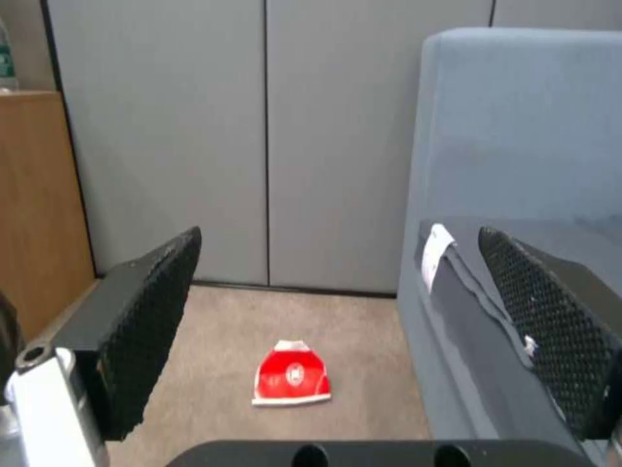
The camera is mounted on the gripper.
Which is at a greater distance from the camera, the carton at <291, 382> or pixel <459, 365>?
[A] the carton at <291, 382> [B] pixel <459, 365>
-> [A]
